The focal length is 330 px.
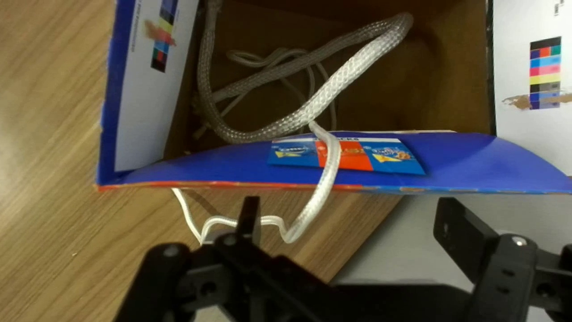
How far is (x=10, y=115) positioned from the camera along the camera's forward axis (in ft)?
1.10

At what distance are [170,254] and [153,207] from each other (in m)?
0.28

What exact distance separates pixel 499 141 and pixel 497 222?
0.404 ft

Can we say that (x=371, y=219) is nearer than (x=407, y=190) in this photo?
No

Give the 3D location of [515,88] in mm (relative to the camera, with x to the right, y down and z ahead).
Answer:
(147, -48, 212)

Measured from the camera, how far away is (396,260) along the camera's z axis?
0.37 metres

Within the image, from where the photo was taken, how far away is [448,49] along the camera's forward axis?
0.960ft

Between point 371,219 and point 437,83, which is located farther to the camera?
point 371,219

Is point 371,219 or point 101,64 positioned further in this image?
point 371,219

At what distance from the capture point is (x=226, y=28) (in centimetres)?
35.4

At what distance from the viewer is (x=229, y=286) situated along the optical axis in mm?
116

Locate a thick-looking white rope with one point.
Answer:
(344, 78)

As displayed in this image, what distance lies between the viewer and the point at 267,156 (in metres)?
0.17

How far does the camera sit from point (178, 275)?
0.10m

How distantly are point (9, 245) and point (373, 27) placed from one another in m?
0.45

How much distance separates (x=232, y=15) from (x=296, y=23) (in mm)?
70

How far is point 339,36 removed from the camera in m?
0.37

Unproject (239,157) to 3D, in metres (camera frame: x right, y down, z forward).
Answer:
(-0.026, -0.003, 0.176)
